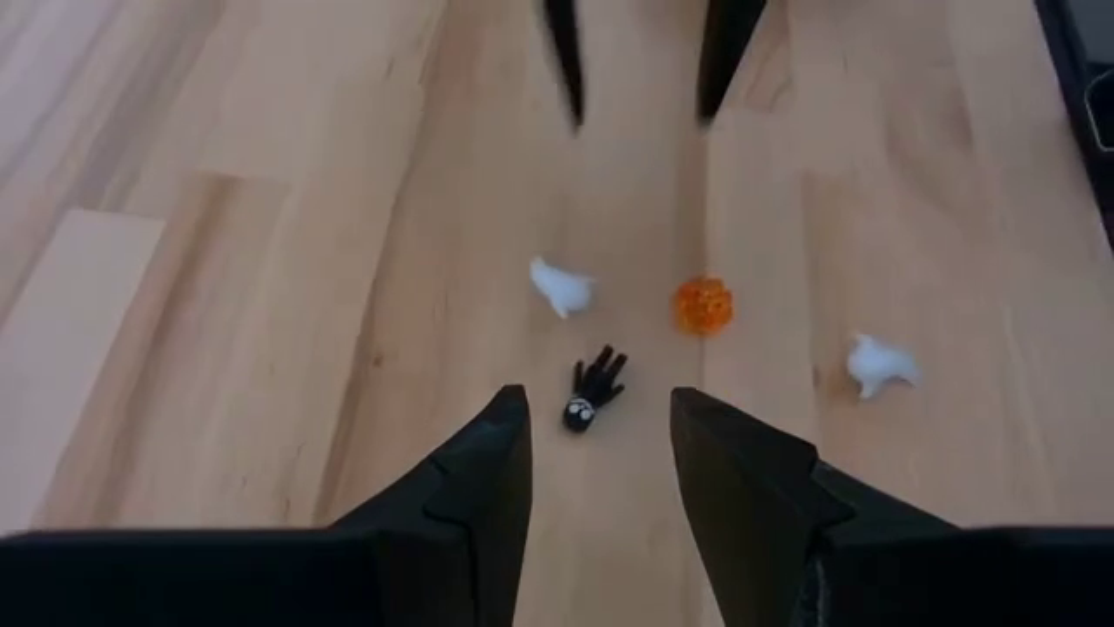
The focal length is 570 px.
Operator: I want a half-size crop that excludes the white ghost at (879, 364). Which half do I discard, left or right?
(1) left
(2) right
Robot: 2
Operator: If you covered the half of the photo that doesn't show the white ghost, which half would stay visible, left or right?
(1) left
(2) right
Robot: 2
